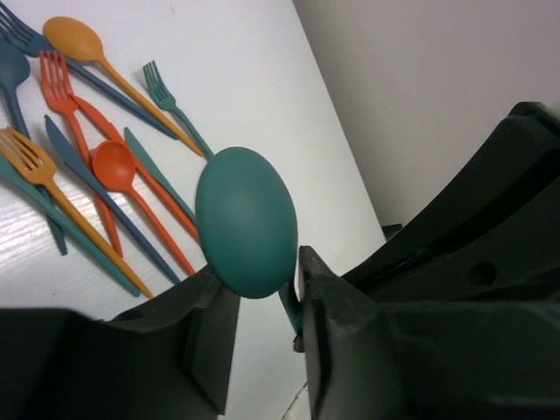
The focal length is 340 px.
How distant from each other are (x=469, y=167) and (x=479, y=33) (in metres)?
0.507

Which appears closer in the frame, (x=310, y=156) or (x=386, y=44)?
(x=310, y=156)

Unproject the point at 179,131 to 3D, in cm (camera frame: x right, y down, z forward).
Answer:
(-10.8, -8.7, 35.8)

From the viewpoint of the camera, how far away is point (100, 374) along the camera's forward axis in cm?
4.2

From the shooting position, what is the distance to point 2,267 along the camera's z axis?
23.8cm

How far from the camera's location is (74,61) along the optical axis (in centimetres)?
28.9

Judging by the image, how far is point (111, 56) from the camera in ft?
1.055

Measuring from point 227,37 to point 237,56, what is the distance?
0.086 feet

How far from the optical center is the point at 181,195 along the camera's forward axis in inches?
13.90

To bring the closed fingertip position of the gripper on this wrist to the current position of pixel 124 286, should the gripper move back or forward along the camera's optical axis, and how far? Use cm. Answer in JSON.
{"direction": "forward", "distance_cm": 14.5}

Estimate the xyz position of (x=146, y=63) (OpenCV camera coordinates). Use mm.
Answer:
(-140, -156, 349)

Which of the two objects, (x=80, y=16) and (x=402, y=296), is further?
(x=80, y=16)

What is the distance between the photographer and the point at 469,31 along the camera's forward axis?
1.679 ft

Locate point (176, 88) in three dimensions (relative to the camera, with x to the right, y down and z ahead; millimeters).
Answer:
(-116, -137, 370)

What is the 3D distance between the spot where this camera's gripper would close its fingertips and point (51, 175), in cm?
20.9

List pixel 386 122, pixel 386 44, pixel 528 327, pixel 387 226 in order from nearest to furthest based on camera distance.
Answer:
pixel 528 327 → pixel 386 44 → pixel 386 122 → pixel 387 226

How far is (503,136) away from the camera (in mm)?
119

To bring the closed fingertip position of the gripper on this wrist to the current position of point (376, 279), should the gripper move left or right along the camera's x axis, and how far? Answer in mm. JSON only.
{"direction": "right", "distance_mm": 45}

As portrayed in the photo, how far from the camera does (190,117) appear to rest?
0.378 metres

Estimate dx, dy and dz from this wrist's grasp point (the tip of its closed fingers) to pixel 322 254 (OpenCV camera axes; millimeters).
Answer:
(66, 43, 366)

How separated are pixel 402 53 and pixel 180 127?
1.372ft

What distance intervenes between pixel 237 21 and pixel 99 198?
0.319m

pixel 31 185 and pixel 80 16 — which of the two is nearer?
pixel 31 185

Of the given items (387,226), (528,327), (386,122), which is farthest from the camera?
(387,226)

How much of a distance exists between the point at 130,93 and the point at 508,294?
1.111 ft

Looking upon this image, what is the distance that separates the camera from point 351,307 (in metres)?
0.079

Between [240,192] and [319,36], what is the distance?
644 millimetres
